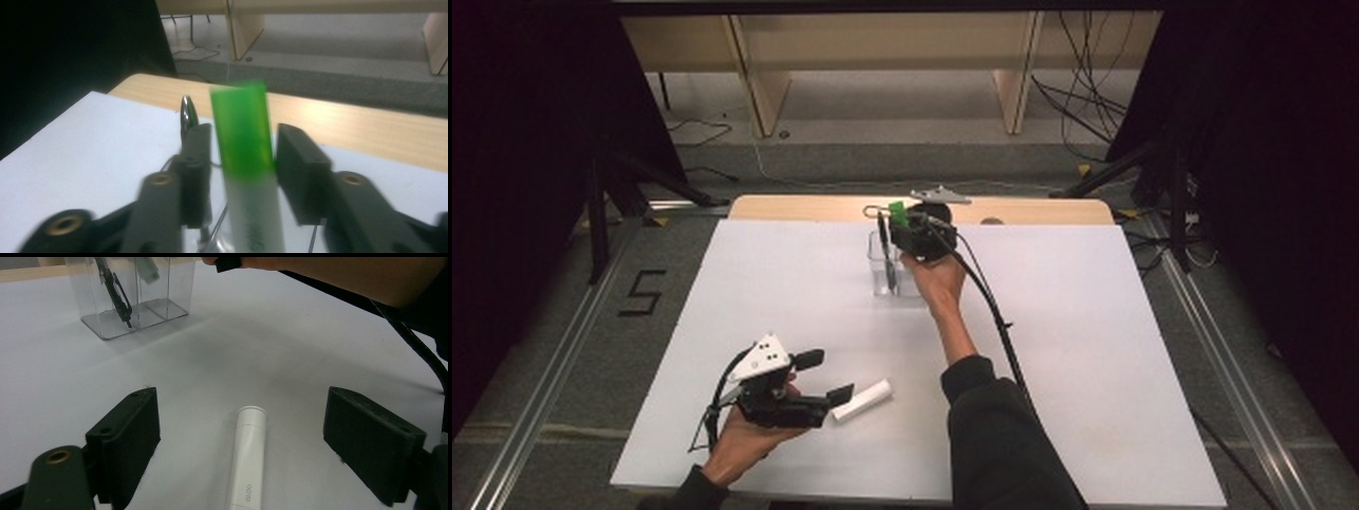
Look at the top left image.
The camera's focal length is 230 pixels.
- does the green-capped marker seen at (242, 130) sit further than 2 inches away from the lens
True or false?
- true
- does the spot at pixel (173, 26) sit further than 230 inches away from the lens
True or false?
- false
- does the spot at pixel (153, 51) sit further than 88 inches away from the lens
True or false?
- false
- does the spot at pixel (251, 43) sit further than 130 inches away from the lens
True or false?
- false
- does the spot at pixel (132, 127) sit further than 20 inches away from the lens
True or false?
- false
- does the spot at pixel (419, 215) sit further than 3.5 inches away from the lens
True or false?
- true
